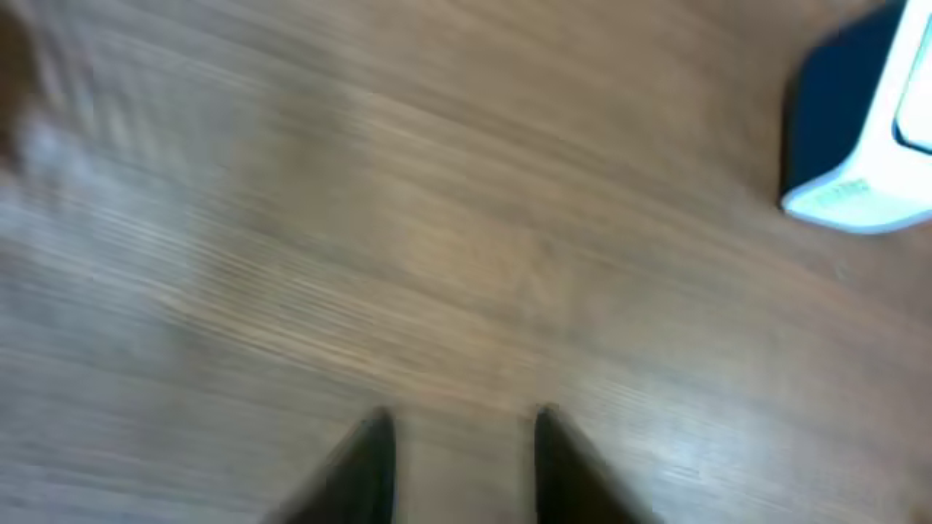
How far is the white barcode scanner at [855, 189] laterally from where the fingertips are? Report lengths in inches.
=> That's 9.0 inches right.
How far should I advance the hand so its fingertips are level with the white barcode scanner at [855, 189]? Report lengths in inches.
=> 7.7 inches ahead.
